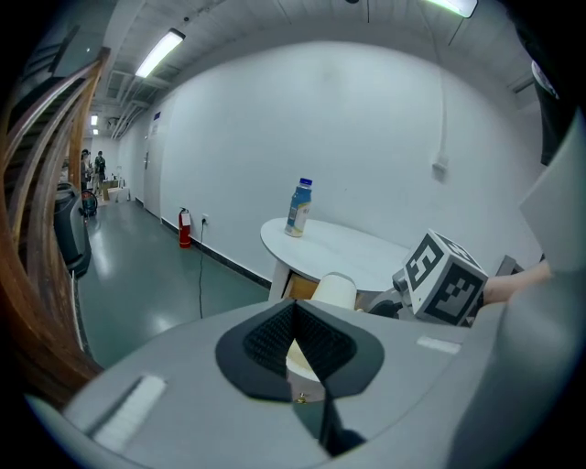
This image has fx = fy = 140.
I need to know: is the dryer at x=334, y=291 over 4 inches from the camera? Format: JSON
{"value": true}

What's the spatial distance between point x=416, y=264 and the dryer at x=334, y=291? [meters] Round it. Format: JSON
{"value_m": 0.12}

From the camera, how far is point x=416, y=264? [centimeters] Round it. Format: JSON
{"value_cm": 12}

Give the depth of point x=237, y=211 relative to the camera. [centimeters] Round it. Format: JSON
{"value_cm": 115}

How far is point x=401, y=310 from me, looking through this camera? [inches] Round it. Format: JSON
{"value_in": 5}

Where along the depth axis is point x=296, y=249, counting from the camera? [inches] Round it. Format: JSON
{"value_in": 16}

